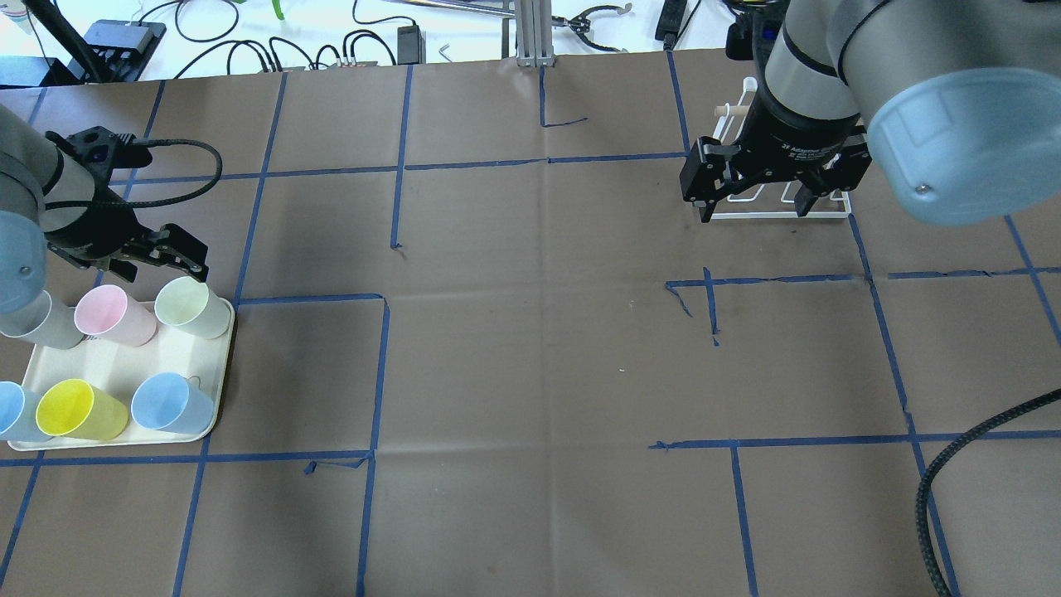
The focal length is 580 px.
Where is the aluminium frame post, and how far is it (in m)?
(535, 48), 1.032 m
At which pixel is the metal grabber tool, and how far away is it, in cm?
(580, 23), 121.1 cm
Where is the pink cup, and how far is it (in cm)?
(104, 310), 86.3 cm
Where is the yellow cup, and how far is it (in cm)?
(74, 408), 80.7 cm
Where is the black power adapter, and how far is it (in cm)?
(410, 40), 121.7 cm
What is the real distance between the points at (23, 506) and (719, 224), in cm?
107.9
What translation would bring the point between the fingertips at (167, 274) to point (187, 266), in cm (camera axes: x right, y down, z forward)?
5.4, -0.6, -4.9
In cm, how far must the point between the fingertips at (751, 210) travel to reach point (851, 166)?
10.1
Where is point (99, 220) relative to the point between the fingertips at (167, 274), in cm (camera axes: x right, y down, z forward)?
2.6, -4.6, -14.6
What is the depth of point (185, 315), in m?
0.86
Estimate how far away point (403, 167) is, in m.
0.99
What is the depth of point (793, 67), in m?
0.37
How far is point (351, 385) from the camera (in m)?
0.84
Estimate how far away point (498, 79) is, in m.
1.06
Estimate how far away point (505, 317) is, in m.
0.87
